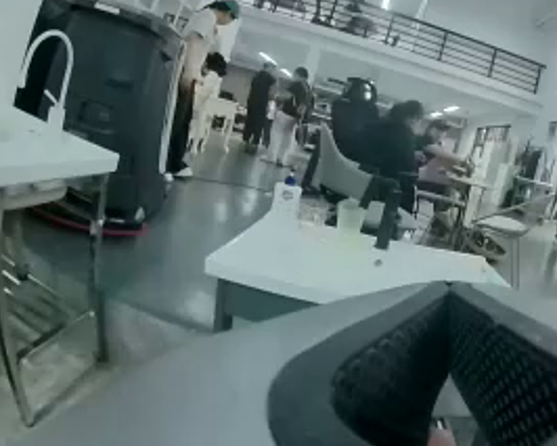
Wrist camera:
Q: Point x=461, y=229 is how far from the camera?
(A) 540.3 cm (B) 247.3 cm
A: (B) 247.3 cm
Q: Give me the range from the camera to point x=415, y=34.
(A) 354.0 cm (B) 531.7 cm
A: (B) 531.7 cm
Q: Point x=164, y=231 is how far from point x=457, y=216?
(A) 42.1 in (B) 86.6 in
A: (B) 86.6 in
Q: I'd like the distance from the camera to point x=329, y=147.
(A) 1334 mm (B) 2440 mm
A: (A) 1334 mm
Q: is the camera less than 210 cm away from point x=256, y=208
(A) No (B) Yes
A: (A) No
